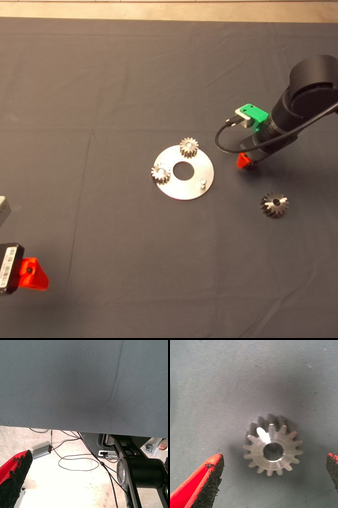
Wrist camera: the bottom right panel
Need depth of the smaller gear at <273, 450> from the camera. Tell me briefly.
The camera is 110 millimeters from the smaller gear at <273, 450>.
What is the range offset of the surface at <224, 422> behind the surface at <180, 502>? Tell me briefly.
That's about 50 millimeters.
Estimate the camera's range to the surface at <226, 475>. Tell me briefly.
I'd say 133 millimeters.
